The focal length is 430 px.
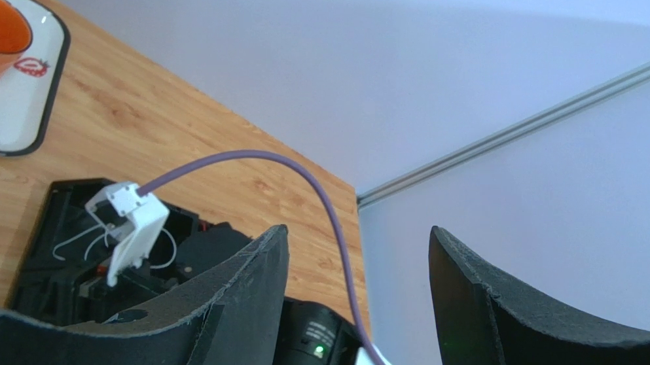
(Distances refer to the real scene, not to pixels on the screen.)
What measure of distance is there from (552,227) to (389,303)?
432mm

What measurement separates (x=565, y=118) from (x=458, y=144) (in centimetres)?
26.2

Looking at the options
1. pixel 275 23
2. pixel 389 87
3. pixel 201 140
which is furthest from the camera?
pixel 389 87

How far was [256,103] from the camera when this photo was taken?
36.32 inches

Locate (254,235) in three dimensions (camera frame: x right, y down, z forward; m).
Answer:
(-0.135, 0.103, 0.846)

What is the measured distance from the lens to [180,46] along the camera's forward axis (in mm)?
792

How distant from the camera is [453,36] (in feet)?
2.606

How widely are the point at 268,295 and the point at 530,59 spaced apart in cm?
90.2

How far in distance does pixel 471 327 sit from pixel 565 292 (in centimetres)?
89.5

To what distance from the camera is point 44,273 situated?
1.607 ft

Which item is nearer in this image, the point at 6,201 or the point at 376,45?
the point at 6,201

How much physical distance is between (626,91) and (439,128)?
1.410 ft

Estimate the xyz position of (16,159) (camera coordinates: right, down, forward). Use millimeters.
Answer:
(-387, -29, 565)

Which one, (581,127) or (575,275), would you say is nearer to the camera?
(575,275)

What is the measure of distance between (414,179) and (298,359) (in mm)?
904

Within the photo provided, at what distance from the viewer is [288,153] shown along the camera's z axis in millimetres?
1045

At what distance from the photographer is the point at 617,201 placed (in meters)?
0.836

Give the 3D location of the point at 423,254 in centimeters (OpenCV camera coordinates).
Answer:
(25.3, 18.5, 107.0)

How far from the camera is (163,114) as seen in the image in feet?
2.565

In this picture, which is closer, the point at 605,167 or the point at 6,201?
the point at 6,201

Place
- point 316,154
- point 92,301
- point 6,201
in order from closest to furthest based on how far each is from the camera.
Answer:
point 92,301
point 6,201
point 316,154

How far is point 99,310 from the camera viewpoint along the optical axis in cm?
33.4

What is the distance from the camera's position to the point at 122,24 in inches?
29.46
